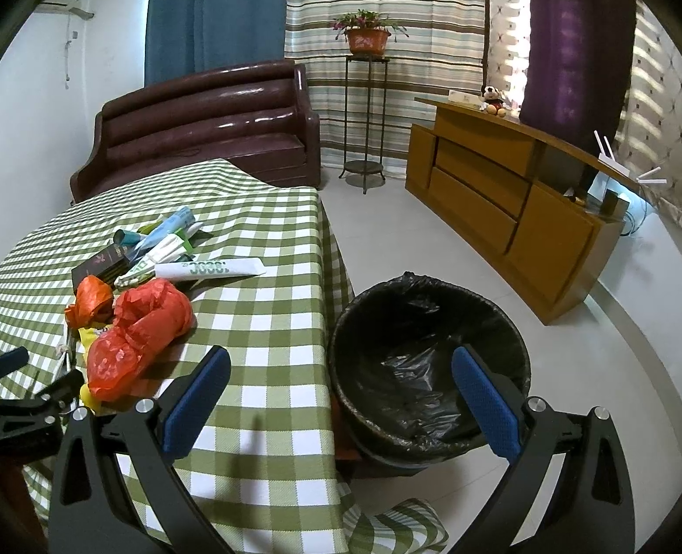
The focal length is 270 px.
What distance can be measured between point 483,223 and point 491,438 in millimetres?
1297

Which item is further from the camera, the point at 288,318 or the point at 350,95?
the point at 350,95

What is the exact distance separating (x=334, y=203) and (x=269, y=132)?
814 mm

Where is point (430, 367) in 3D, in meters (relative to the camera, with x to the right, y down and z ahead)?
(0.123, 0.127, 0.347)

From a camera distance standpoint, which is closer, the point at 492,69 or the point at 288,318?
the point at 288,318

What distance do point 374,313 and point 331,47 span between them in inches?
87.85

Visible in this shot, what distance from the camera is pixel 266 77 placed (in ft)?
5.445

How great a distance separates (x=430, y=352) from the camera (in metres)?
0.359

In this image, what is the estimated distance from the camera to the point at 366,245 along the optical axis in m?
1.309

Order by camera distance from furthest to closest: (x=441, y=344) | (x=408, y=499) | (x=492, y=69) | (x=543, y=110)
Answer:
(x=492, y=69), (x=543, y=110), (x=408, y=499), (x=441, y=344)

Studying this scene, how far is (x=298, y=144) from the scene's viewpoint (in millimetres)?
1621

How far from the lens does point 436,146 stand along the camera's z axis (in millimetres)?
1358

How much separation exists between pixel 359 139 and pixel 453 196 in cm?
91.7

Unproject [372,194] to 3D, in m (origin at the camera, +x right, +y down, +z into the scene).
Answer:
(0.214, -0.557, 1.761)

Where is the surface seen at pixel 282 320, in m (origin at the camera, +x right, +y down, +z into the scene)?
(-0.041, 0.030, 0.183)

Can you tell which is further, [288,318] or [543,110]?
[543,110]

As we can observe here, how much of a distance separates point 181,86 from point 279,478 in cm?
241.4

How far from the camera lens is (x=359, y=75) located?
1.547 meters

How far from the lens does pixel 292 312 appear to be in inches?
7.43

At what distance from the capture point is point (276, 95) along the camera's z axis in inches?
68.43

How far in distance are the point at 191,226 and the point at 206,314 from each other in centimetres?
11.8

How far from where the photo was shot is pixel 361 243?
132.4cm

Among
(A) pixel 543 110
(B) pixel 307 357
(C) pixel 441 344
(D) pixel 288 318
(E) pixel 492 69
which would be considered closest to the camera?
(B) pixel 307 357
